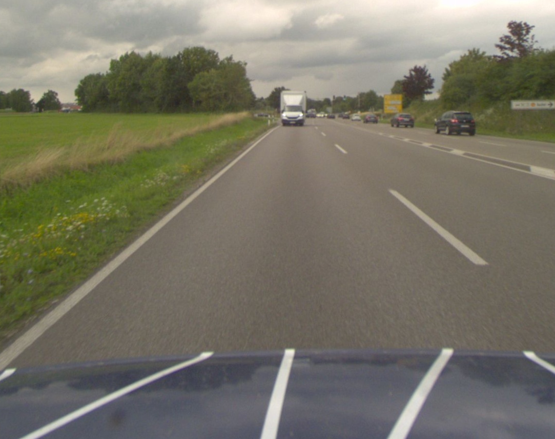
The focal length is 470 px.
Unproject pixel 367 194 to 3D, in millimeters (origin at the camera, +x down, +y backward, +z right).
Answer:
(-500, -8969, 1705)

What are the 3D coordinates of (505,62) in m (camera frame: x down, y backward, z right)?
(-14.80, -41.91, 21.80)

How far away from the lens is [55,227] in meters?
7.60

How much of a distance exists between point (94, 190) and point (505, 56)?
144 feet

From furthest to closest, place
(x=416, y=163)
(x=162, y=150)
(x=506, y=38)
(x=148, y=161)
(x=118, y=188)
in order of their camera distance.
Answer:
(x=506, y=38), (x=162, y=150), (x=148, y=161), (x=416, y=163), (x=118, y=188)

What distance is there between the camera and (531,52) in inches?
1507

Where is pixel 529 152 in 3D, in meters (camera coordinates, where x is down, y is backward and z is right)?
(-2.71, -18.31, 10.09)

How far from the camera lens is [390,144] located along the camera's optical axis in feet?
71.4

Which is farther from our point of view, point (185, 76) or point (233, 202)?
point (185, 76)

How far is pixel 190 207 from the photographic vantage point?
27.3ft

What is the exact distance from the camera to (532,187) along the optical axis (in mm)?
9613

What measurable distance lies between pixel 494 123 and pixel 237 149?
90.5 ft

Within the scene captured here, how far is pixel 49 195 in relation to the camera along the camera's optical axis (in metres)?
9.41

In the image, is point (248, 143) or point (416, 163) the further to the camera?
point (248, 143)

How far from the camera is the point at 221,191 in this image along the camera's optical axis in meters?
9.93

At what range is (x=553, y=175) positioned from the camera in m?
11.5

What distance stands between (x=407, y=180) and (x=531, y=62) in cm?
3511

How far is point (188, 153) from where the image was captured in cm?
1956

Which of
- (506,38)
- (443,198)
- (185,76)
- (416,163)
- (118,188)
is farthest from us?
(185,76)

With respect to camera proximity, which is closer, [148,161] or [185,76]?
[148,161]

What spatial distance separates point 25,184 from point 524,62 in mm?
40619

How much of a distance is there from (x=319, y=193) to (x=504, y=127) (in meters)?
31.8

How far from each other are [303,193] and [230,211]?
1917 millimetres
